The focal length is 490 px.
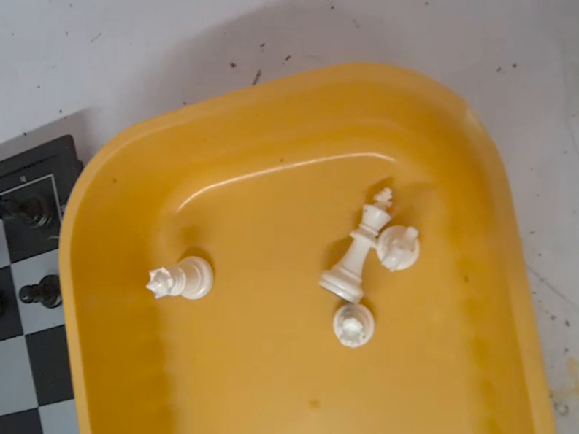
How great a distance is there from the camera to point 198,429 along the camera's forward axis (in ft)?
0.765

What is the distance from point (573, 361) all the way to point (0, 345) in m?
0.269

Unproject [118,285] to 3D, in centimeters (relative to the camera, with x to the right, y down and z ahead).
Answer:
(-7.7, 2.9, 21.0)

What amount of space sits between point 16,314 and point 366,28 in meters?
0.219

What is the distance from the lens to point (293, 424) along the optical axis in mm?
226

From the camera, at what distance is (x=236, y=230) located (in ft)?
0.776

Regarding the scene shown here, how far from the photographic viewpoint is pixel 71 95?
264mm

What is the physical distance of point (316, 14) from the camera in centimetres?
24.1

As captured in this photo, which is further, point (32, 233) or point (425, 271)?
point (32, 233)

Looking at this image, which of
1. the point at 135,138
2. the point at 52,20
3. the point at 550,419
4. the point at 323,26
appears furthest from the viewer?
the point at 52,20

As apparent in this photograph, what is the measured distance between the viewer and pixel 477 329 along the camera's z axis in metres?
0.201

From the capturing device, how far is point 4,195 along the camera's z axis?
24.6cm

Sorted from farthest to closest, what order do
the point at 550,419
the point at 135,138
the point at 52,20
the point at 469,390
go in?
1. the point at 52,20
2. the point at 469,390
3. the point at 135,138
4. the point at 550,419

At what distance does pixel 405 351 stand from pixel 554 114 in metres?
0.111

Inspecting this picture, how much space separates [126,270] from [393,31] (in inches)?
6.26

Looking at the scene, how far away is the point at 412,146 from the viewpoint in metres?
0.214

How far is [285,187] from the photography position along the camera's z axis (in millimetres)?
233

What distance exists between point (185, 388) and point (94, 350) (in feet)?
0.202

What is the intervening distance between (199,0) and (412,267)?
163 millimetres

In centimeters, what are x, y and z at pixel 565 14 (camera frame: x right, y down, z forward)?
(11.2, -7.7, 22.1)

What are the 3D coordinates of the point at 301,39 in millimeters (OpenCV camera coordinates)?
(4, -79, 241)

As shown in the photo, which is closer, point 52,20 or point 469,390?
point 469,390

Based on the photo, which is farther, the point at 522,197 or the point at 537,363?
the point at 522,197
